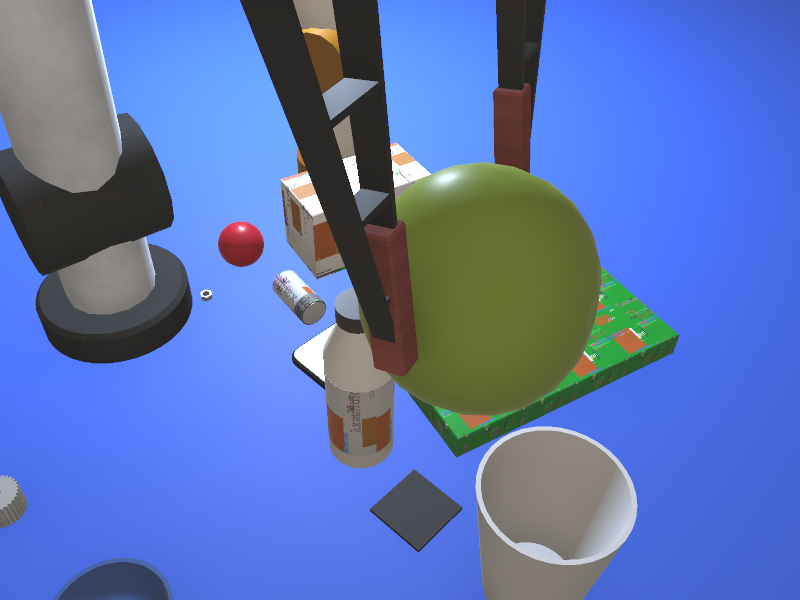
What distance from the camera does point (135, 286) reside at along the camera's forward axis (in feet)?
2.168

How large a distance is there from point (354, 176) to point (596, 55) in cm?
51.7

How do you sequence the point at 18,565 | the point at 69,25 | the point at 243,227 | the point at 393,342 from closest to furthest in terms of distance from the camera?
the point at 393,342
the point at 69,25
the point at 18,565
the point at 243,227

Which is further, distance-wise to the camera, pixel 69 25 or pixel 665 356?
pixel 665 356

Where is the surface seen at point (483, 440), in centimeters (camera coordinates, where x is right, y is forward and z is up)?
(6.4, 61.1, -10.8)

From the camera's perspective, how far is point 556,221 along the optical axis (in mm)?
186

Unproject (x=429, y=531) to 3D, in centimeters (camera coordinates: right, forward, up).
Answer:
(2.1, 55.8, -16.2)

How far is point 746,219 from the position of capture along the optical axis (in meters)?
0.829

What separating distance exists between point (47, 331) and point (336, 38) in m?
0.362

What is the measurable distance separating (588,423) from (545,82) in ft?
1.816

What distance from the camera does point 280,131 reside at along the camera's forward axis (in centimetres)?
93.7

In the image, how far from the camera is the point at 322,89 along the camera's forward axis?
763 mm

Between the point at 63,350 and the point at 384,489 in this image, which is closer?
the point at 384,489

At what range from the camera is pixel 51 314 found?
661mm

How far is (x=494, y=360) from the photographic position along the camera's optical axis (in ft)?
0.596

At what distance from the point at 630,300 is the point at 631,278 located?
63 mm

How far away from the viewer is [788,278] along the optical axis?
30.03 inches
